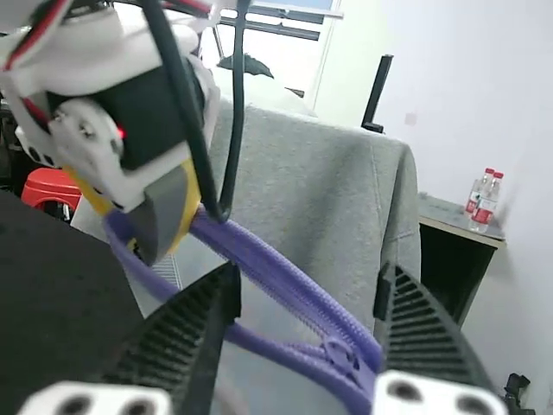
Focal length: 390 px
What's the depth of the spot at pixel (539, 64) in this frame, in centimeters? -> The depth is 153.7 centimeters.
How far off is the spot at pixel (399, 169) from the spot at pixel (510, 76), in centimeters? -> That's roughly 135.3 centimeters.
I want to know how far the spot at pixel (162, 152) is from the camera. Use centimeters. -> Estimated at 13.1 centimeters.
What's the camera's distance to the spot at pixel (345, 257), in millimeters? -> Close to 610 millimeters.
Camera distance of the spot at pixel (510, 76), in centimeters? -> It's roughly 162.1 centimeters from the lens.
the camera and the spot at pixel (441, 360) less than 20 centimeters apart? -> Yes.
